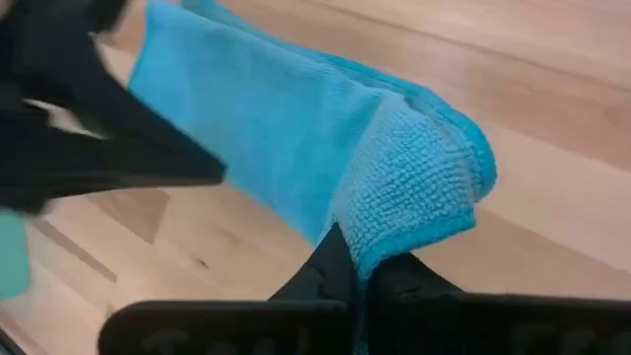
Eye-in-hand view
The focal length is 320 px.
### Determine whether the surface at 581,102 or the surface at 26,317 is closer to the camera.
surface at 581,102

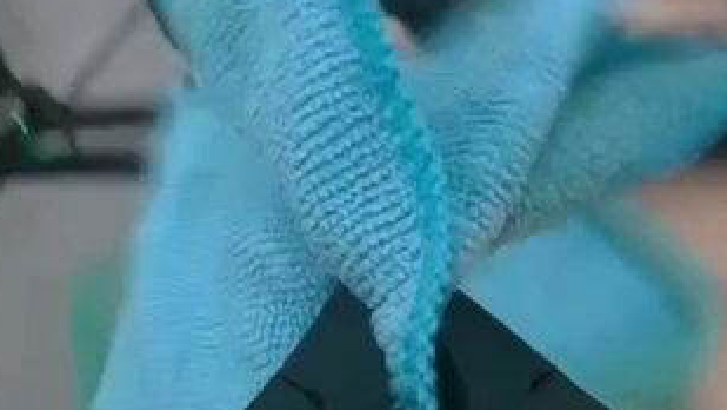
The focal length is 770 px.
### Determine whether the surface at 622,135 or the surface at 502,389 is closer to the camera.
surface at 502,389

